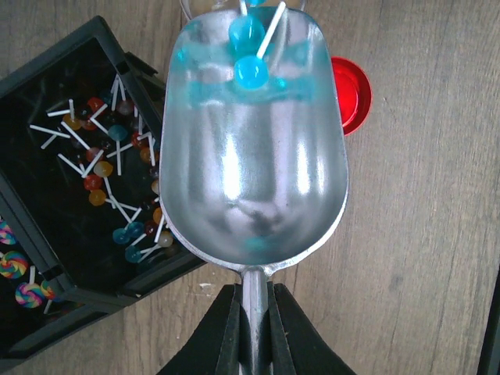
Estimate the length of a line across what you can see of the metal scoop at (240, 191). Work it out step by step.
Real span ~ 5.7 cm
Edge pixels: (160, 191), (346, 191)
Span in pixels = 346 - 160 = 186 px
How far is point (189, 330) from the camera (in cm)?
29.4
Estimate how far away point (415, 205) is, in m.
0.267
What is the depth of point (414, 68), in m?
0.253
